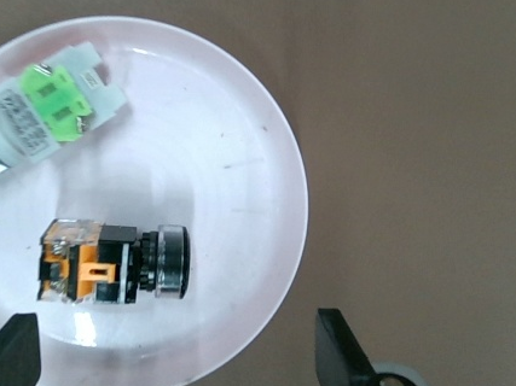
> the move, not forward, that aims the claw at the orange switch located at (109, 269)? Write "N/A" for anything that's not in the picture.
left 3.3 cm and up 0.4 cm
